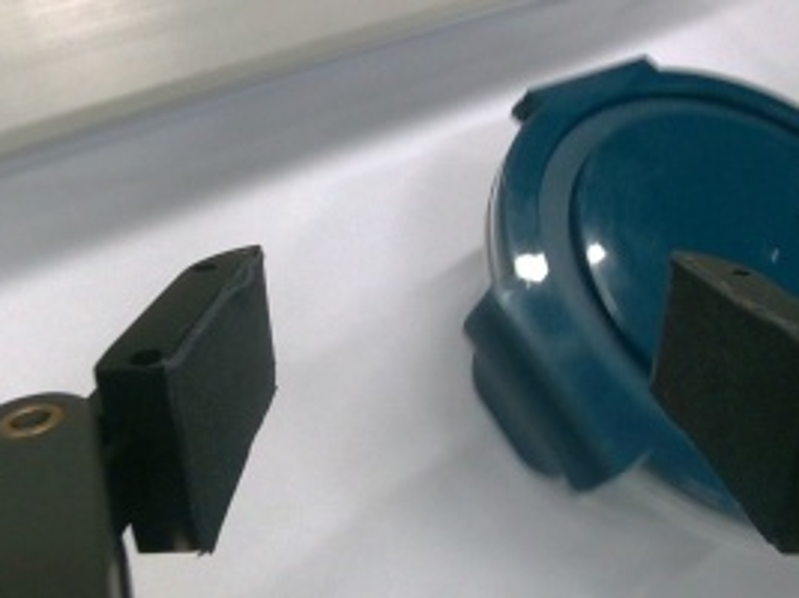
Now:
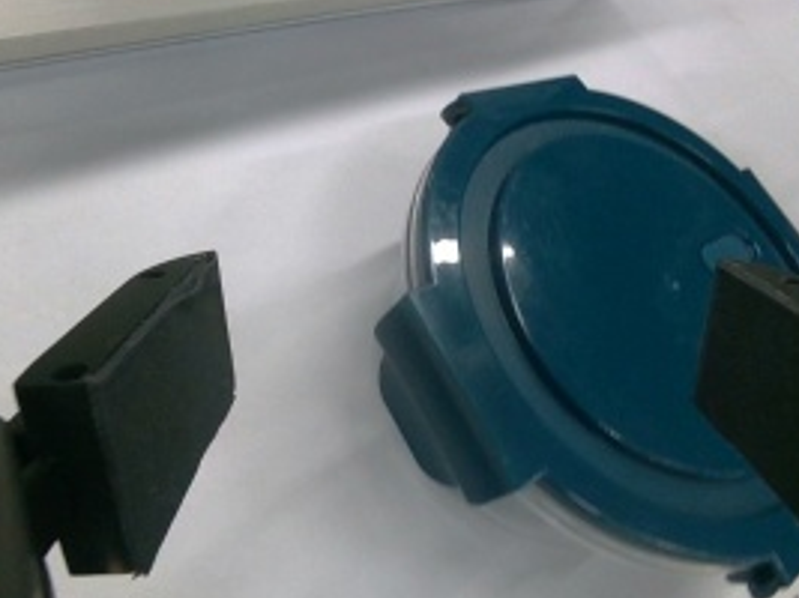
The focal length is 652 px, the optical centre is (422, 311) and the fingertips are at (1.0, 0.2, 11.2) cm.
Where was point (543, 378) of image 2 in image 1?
[637, 359]
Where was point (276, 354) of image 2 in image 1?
[372, 364]
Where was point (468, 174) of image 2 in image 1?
[542, 168]
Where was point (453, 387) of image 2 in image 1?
[544, 375]
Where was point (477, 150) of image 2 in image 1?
[549, 143]
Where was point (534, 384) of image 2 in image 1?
[628, 366]
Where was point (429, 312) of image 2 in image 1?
[514, 304]
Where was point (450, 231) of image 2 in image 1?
[528, 225]
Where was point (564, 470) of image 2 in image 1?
[670, 451]
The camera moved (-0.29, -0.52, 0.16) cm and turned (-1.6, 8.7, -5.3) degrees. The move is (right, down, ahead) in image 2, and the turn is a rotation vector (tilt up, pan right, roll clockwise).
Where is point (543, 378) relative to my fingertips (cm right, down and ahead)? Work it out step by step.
Same point in image 1: (637, 359)
Lens distortion: small
Without the rotation = (637, 359) rotated by (1.6, -8.7, 5.3) degrees = (527, 354)
Disparity in y = 354 − 378 = -24 px
Pixels from centre = 354 − 311 = 43 px
Depth = (focal length × move down − pixels from centre × move ahead) / disparity = (652 × (-0.52) − 43 × 0.16) / (-24) = (-339.04 − 6.88) / (-24) = -345.92 / (-24) = 14.4 cm
Right of the camera = (x − centre x) × depth / focal length = (543 − 422) × 14.4 / 652 = 2.7 cm
Down from the camera = (y − centre y) × depth / focal length = (378 − 311) × 14.4 / 652 = 1.5 cm
From the fingertips = (right, down, depth) − fingertips = (2.7, 1.5, 14.4) − (1.0, 0.2, 11.2) = (1.7, 1.3, 3.2) cm
Between the fingers? no
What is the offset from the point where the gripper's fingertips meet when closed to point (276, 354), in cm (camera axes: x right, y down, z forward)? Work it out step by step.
Same point in image 1: (372, 364)
Lens distortion: small
Without the rotation = (372, 364) rotated by (1.6, -8.7, 5.3) degrees = (267, 337)
Disparity in y = 337 − 354 = -17 px
Pixels from centre = 337 − 311 = 26 px
Depth = (focal length × move down − pixels from centre × move ahead) / disparity = (652 × (-0.52) − 26 × 0.16) / (-17) = (-339.04 − 4.16) / (-17) = -343.2 / (-17) = 20.2 cm
Right of the camera = (x − centre x) × depth / focal length = (276 − 422) × 20.2 / 652 = -4.5 cm
Down from the camera = (y − centre y) × depth / focal length = (354 − 311) × 20.2 / 652 = 1.3 cm
From the fingertips = (right, down, depth) − fingertips = (-4.5, 1.3, 20.2) − (1.0, 0.2, 11.2) = (-5.5, 1.1, 9.0) cm
Between the fingers? no
